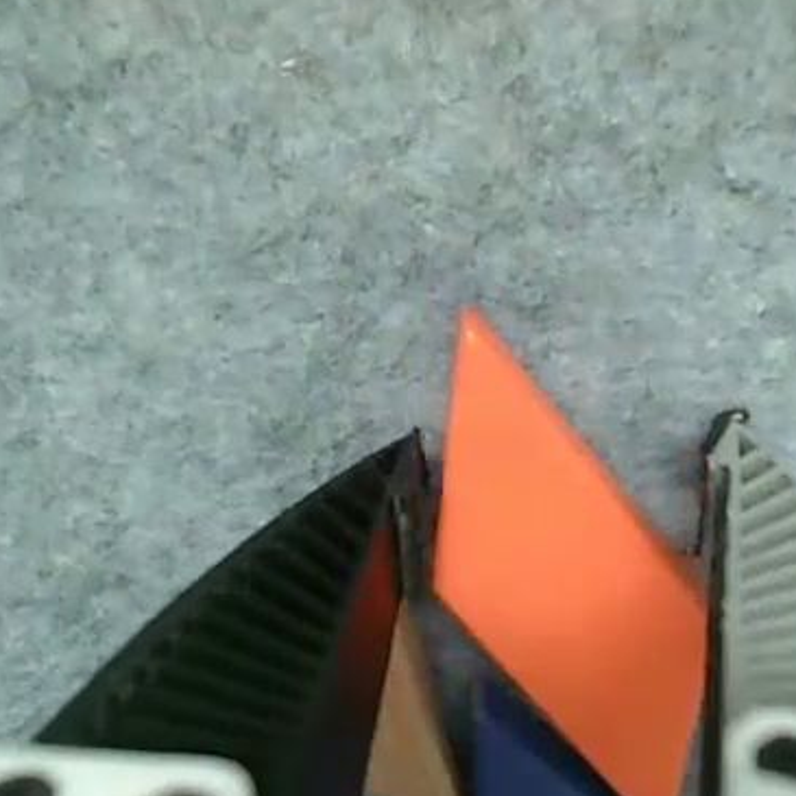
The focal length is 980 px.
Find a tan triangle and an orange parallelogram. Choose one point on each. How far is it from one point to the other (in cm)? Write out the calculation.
Tan triangle: pixel (413, 777), depth: about 12.5 cm
Orange parallelogram: pixel (552, 570), depth: about 11.4 cm
Offset across the image: about 3.3 cm
Depth offset = 12.5 - 11.4 = 1.1 cm
Straight-line distance = sqrt(offset across the image^2 + depth offset^2) = sqrt(3.3^2 + 1.1^2) = 3.5 cm
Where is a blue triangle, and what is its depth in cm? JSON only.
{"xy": [537, 794], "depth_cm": 12.7}
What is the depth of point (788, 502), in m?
0.103
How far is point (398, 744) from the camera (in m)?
0.123
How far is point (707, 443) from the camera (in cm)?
11.5
